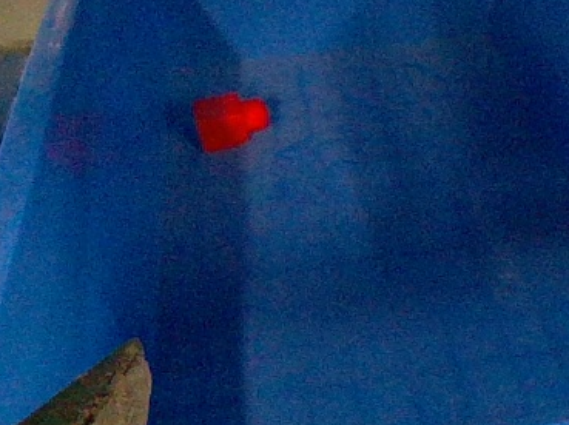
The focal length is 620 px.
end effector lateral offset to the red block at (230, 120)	0.11 metres left
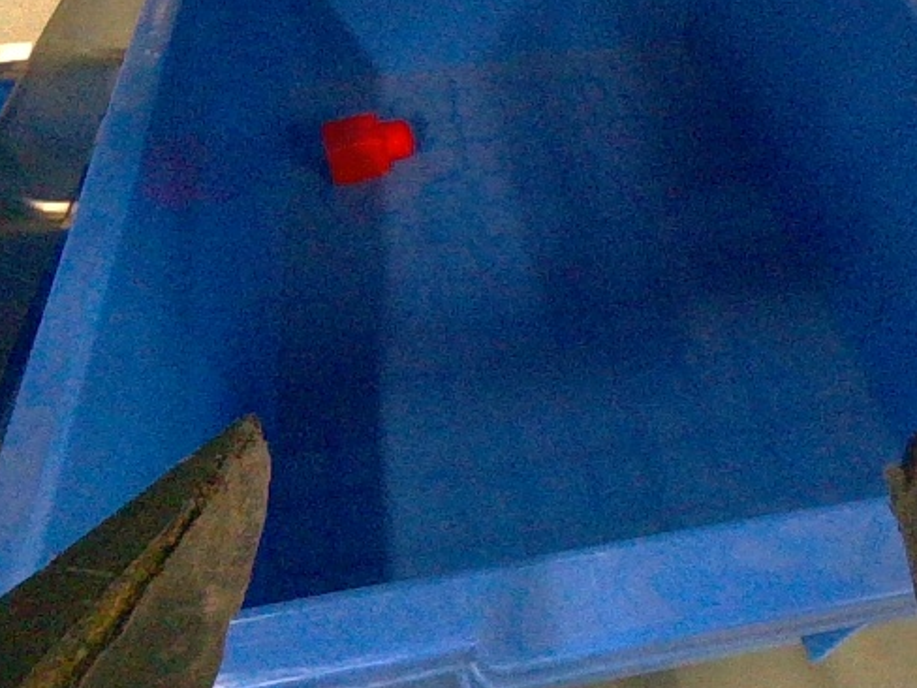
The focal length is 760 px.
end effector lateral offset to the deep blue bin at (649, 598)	0.02 metres right
